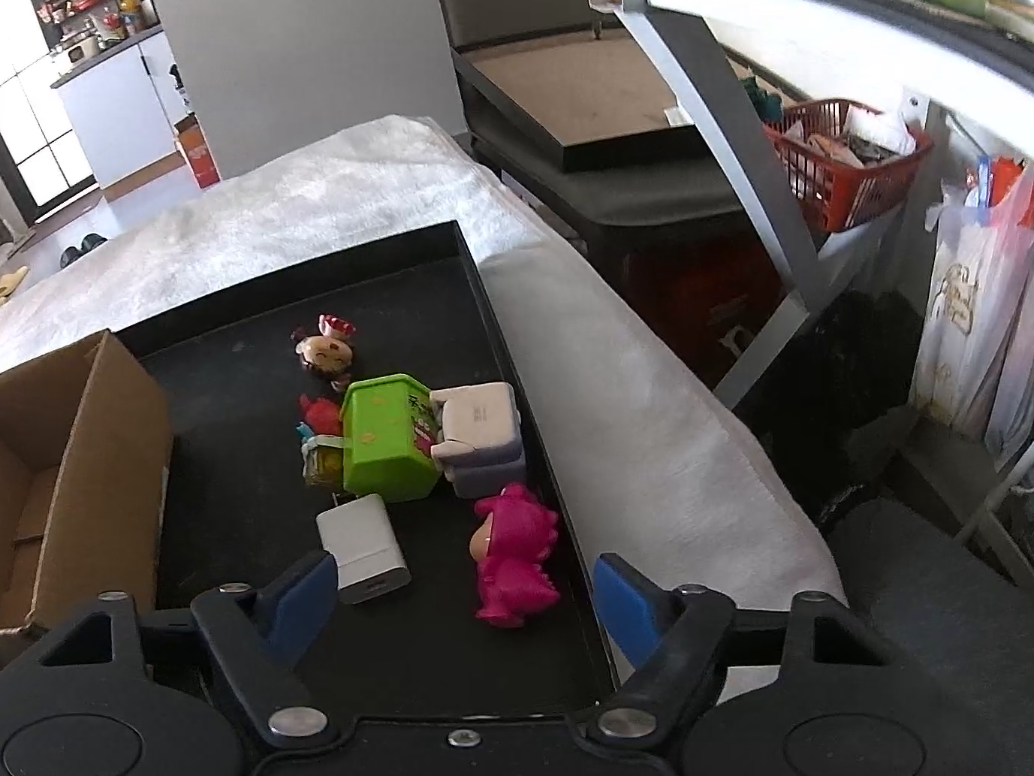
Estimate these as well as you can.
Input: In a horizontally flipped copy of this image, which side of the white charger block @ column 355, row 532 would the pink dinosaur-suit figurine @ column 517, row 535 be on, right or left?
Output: left
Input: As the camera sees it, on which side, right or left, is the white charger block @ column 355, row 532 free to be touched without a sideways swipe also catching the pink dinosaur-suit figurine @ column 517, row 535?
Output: left
